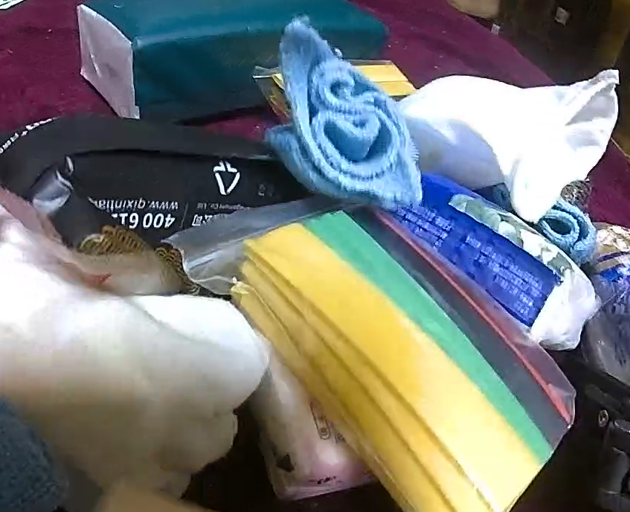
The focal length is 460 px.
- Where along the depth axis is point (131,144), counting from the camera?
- Approx. 3.8 inches.
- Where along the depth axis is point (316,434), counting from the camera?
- Approx. 3.5 inches.
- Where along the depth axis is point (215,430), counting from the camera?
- Approx. 3.5 inches.
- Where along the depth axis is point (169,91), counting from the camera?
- Approx. 7.1 inches.
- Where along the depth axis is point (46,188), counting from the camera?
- Approx. 3.2 inches.
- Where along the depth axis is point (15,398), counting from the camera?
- Approx. 2.8 inches.
